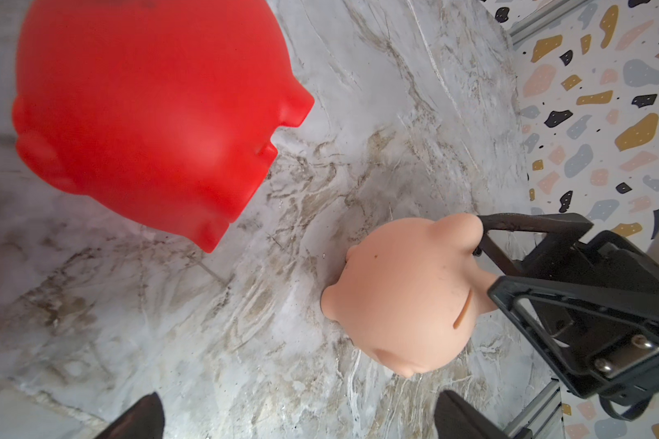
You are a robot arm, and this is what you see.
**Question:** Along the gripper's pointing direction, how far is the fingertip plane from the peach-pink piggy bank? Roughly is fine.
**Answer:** It's 8 cm.

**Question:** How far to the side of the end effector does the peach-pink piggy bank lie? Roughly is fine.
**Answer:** It comes to 7 cm right.

